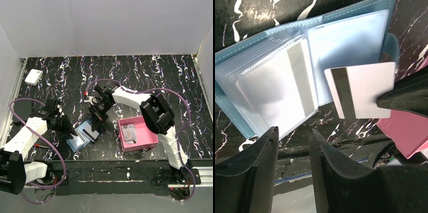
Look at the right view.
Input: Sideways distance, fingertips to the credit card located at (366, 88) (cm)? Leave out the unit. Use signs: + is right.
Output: +6.4
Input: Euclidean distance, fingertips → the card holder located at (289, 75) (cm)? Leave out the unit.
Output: 4.4
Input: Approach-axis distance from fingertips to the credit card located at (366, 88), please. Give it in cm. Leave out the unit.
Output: 3.8
